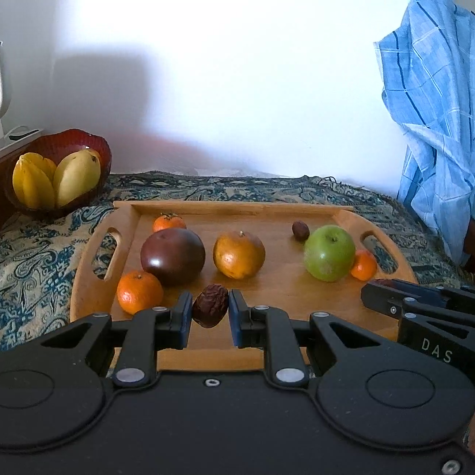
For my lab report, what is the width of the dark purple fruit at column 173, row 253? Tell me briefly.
Something like 64 mm.
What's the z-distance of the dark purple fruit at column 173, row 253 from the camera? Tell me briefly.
Close to 255 mm.
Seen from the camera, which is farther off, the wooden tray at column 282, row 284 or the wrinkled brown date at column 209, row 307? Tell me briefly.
Probably the wooden tray.
